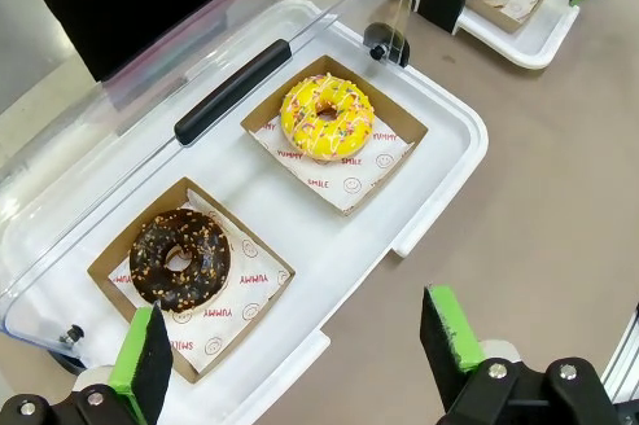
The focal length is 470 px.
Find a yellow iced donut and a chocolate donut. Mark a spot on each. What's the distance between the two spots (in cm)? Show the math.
Yellow iced donut: pixel (337, 134), depth ~ 45.2 cm
Chocolate donut: pixel (184, 228), depth ~ 40.9 cm
Difference across the image ~ 16.5 cm
Depth difference = 45.2 - 40.9 = 4.3 cm
Total distance = sqrt(difference across the image**2 + depth difference**2) = sqrt(16.5**2 + 4.3**2) = 17.1 cm
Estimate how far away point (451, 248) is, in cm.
43.3
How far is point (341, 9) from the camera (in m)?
0.344
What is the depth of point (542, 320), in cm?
39.6
